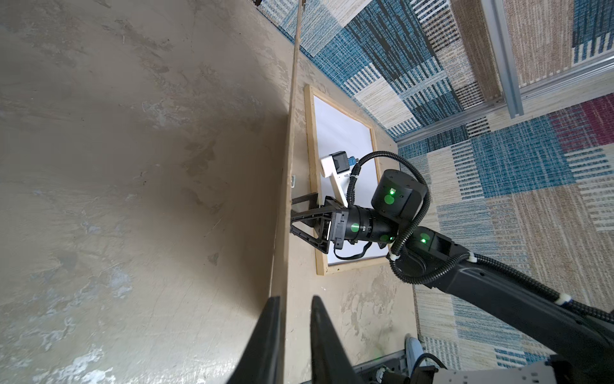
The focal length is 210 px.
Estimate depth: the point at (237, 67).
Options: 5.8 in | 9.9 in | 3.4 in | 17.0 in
17.0 in

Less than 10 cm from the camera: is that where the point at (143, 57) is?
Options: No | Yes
No

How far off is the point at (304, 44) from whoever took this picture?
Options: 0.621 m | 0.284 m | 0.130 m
0.621 m

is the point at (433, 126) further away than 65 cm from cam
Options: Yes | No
Yes

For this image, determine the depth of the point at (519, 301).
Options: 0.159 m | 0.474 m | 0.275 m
0.275 m

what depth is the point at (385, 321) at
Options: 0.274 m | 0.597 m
0.597 m

